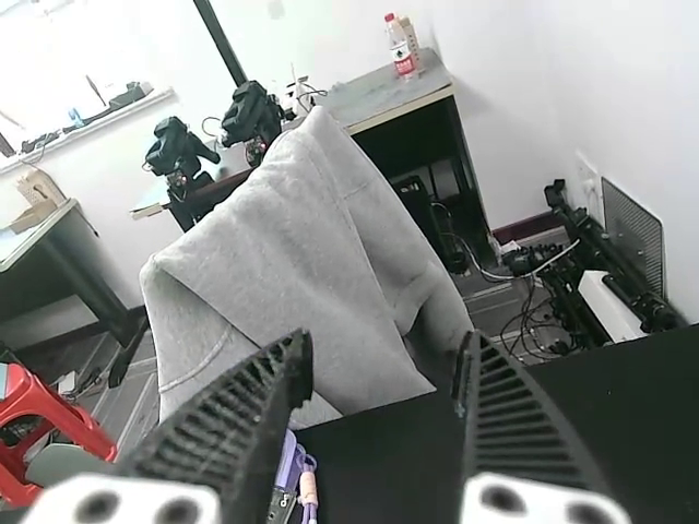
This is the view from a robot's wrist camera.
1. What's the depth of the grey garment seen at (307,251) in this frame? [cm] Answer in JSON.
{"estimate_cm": 53.6}
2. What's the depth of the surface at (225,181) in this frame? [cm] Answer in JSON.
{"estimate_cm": 129.1}
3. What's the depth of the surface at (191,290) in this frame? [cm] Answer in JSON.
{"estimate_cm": 47.1}
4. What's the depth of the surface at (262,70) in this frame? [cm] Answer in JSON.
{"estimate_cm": 188.1}
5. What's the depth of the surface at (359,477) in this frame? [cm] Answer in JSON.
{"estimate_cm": 47.6}
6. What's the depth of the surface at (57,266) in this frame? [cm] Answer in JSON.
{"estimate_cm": 241.3}
